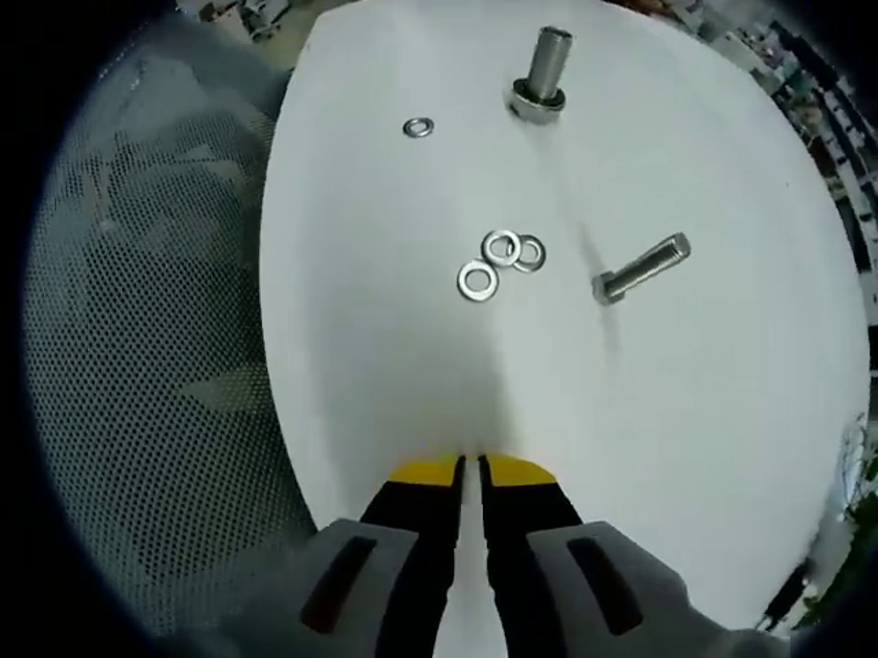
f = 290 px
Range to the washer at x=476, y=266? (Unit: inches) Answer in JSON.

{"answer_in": 5.4}

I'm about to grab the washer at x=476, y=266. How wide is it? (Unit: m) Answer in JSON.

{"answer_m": 0.019}

